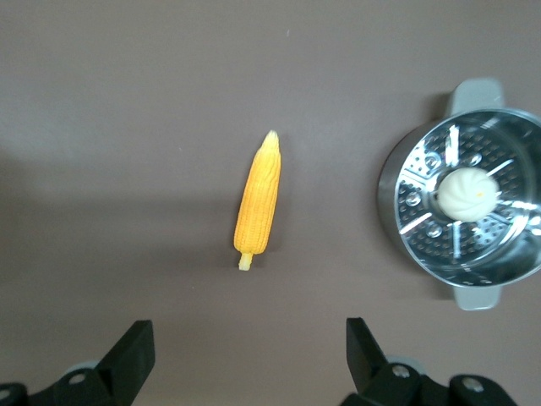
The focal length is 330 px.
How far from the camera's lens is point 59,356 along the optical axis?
1.760ft

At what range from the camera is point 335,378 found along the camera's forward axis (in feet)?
1.754

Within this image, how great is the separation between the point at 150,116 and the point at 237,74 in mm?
142

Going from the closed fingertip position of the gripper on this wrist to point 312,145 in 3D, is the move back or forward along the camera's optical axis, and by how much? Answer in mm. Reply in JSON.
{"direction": "forward", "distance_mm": 321}

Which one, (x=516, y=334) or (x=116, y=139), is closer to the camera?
(x=116, y=139)

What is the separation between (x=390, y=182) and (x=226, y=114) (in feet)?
0.822

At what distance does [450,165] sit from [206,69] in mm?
383

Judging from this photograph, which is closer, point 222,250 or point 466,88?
point 466,88

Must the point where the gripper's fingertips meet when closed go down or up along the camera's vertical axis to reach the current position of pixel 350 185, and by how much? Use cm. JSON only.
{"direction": "up", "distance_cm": 8.8}

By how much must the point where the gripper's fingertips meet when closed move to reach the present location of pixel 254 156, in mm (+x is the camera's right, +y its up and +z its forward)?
(-16, 130, 325)

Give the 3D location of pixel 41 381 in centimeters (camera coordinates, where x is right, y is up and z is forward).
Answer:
(-38.5, -29.6, 54.1)

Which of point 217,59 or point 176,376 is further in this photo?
point 176,376

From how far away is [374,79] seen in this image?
469mm

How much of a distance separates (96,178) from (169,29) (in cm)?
24.4

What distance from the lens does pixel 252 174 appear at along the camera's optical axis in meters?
0.472

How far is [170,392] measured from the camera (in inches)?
21.26

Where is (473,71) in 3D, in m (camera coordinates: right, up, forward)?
(0.289, 0.191, 0.466)

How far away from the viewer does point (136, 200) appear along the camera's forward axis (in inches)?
19.61

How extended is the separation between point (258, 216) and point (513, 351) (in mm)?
468

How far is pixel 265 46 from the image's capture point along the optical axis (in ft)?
1.525

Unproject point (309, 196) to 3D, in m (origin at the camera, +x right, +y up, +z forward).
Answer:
(0.056, 0.012, 0.495)

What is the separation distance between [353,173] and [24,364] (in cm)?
61.9

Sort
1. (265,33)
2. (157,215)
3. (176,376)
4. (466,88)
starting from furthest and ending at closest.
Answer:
(176,376) → (157,215) → (265,33) → (466,88)

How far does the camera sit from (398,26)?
45.9 cm

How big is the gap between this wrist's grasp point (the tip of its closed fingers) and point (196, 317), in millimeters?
394

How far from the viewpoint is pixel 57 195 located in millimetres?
499

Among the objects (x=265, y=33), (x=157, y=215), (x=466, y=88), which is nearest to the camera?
(x=466, y=88)
